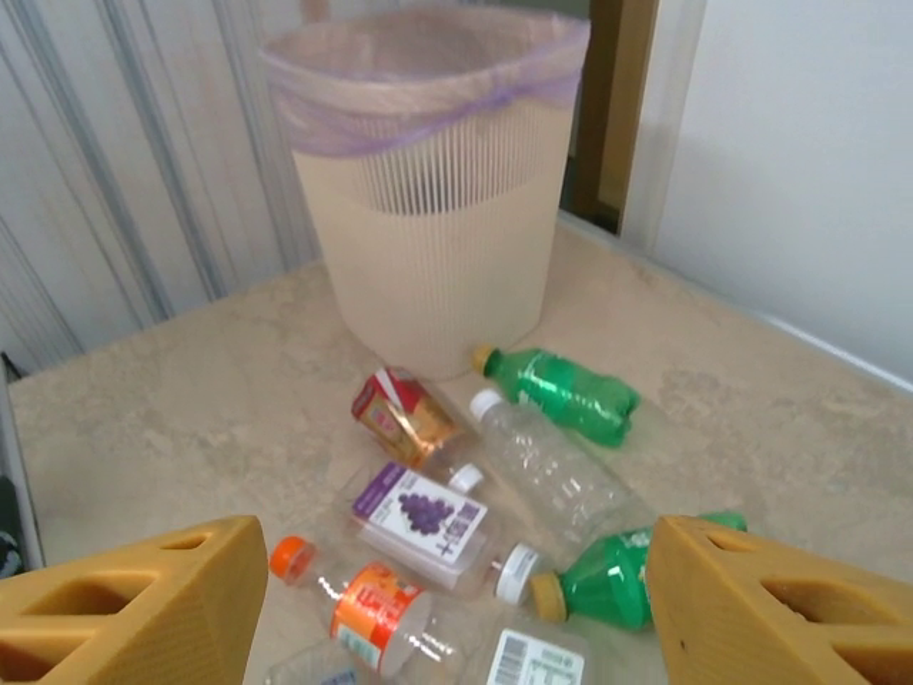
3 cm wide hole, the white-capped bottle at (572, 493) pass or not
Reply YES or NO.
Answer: NO.
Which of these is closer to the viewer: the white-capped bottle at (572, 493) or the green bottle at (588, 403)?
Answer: The white-capped bottle.
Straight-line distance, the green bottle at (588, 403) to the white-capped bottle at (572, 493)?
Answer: Approximately 10 cm.
